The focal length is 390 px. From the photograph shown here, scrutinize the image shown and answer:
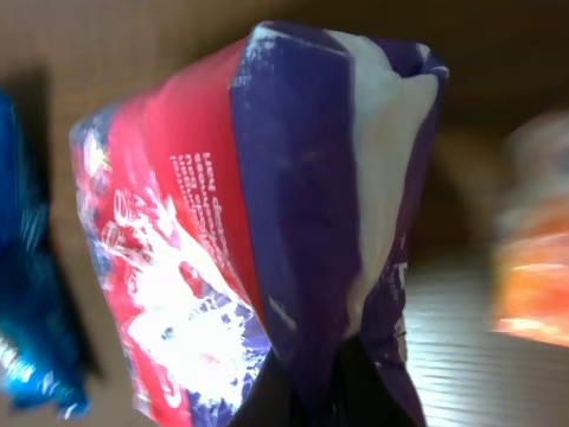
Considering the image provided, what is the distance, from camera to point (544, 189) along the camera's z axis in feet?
0.430

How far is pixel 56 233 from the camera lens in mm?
237

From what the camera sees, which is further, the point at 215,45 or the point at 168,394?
the point at 215,45

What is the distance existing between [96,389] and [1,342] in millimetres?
65

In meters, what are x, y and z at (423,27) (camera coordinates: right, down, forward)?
(0.051, -0.068, 0.138)

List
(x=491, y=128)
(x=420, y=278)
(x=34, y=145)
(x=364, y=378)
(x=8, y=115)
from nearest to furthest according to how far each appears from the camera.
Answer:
1. (x=364, y=378)
2. (x=491, y=128)
3. (x=420, y=278)
4. (x=8, y=115)
5. (x=34, y=145)

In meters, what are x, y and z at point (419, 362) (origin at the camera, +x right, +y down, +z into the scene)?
(0.058, 0.064, 0.163)

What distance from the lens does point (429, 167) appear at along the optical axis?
146 mm

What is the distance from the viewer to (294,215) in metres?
0.074

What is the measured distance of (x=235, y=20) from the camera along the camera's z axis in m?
0.167

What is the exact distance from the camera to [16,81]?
0.226 meters

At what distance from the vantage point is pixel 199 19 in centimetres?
17.3

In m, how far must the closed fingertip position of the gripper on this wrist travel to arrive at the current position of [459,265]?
0.085

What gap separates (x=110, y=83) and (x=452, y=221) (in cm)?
17.7

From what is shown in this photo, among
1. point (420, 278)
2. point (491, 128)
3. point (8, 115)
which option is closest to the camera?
point (491, 128)

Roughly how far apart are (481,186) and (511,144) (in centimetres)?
1.8

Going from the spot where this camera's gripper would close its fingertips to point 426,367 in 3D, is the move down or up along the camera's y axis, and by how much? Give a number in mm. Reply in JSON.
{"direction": "down", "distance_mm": 32}

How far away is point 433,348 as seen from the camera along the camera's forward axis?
0.159 m

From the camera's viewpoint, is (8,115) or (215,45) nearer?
(215,45)

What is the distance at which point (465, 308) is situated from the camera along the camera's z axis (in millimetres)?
151

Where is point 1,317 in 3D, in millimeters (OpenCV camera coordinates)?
(-150, 55, 213)

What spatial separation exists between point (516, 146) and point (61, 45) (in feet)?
0.735

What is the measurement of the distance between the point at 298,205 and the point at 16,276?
0.213 metres

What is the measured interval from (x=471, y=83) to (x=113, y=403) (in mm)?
267

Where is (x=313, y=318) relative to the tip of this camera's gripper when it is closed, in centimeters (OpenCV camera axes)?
(0.0, -1.5, -2.2)

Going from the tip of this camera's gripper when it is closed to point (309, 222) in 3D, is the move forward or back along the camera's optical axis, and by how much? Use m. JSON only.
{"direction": "back", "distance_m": 0.021}

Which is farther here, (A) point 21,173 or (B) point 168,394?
(A) point 21,173
